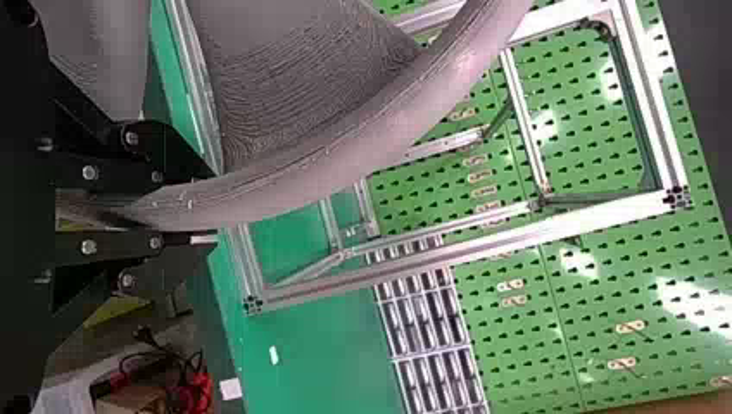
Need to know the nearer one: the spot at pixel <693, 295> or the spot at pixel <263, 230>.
The spot at pixel <263, 230>.

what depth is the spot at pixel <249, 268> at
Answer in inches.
15.8in.

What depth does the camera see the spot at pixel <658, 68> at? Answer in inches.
42.4in.

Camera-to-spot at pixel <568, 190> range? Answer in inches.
44.1in.

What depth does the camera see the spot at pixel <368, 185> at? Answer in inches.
47.9in.

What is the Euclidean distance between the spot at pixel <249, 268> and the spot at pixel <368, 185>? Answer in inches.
33.0in.

